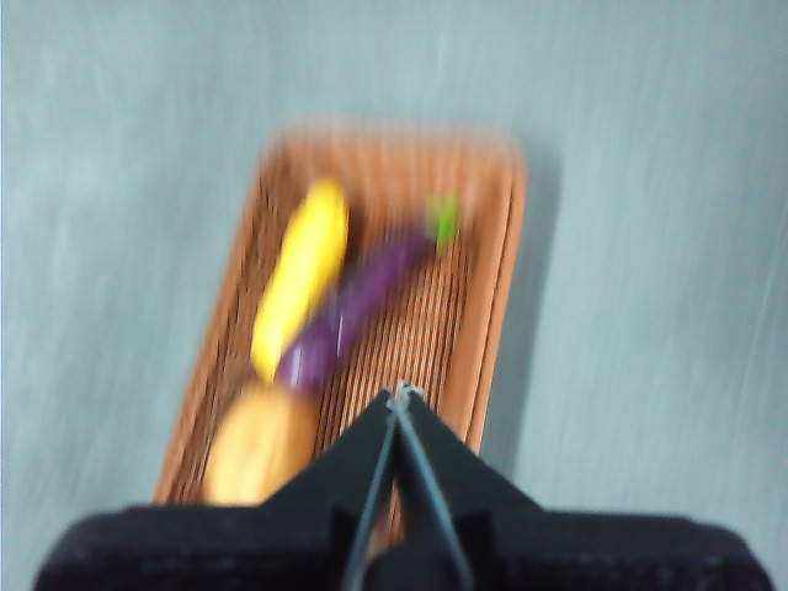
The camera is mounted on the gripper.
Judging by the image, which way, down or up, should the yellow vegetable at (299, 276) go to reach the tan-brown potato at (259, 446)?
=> Down
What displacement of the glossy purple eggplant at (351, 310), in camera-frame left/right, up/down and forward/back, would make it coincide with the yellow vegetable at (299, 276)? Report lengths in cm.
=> Left by 3.7 centimeters / up by 2.2 centimeters / forward by 3.0 centimeters
